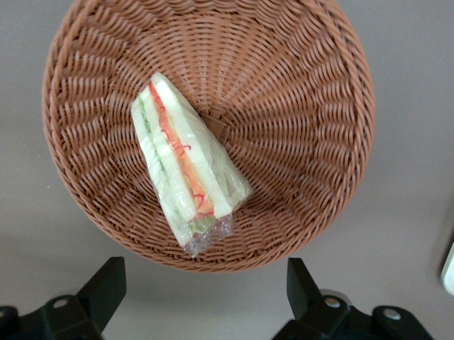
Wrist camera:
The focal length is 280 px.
Sliding the sandwich near (186, 168) over to the basket near (305, 91) would move it in the image in this vertical direction: up.
If the basket near (305, 91) were picked up and set down at the sandwich near (186, 168), it would have traveled across the image to the left.
